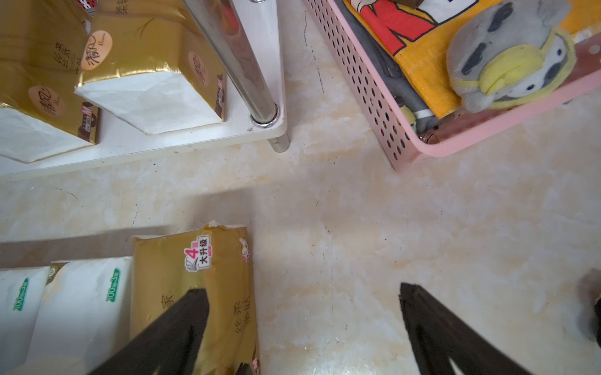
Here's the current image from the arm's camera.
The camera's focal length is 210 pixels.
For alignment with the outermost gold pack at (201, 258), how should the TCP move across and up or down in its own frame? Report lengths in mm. Left: 83 mm, then down: 39 mm
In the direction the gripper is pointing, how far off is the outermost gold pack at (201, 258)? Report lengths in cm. 6.4 cm
